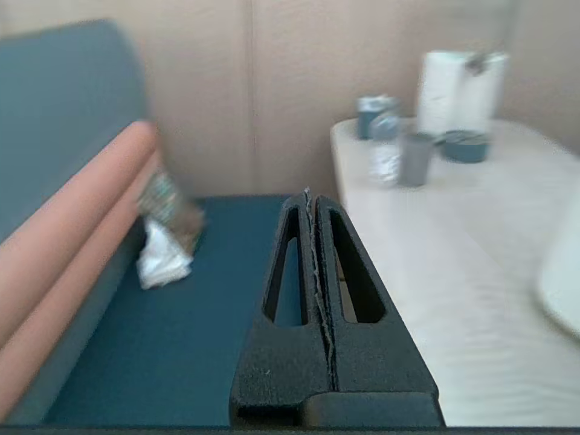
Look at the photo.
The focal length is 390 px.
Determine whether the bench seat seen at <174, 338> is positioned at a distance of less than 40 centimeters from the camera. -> no
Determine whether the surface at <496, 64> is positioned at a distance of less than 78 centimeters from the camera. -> no
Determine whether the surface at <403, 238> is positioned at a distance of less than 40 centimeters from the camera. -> no
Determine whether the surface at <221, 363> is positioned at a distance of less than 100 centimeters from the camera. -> yes
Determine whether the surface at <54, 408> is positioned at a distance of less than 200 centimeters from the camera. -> yes
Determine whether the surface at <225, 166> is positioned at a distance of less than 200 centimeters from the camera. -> yes
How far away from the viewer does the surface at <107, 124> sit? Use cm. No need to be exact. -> ~101 centimeters
